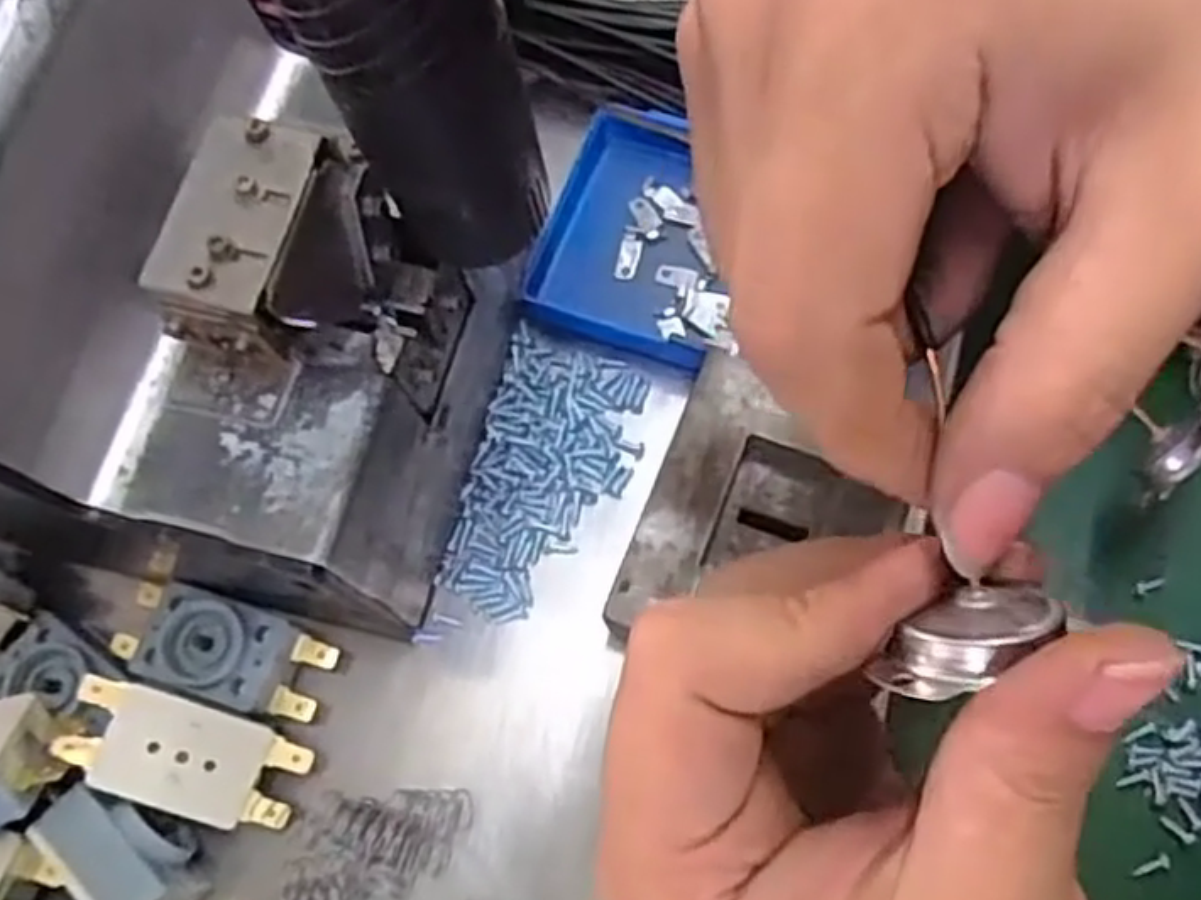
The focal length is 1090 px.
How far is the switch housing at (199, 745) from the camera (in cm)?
28.0
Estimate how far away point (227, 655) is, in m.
0.285
